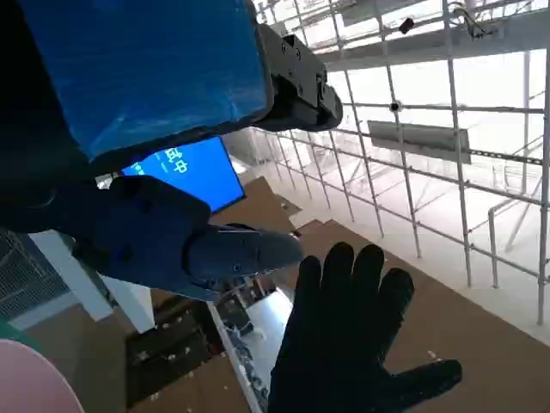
What depth would a depth sensor at the camera report for the spot at 36,298?
A. 45 inches
B. 21 inches
A

Can you tell if the spot at 206,166 is more than 30 inches away from the camera?
A. No
B. Yes
B

What's the as-the-crow-flies distance from the spot at 36,298 to the spot at 206,166?
A. 18 inches
B. 29 inches
B

Relative to the camera, is the spot at 18,317 farther off than the spot at 51,260?
A. Yes
B. No
A

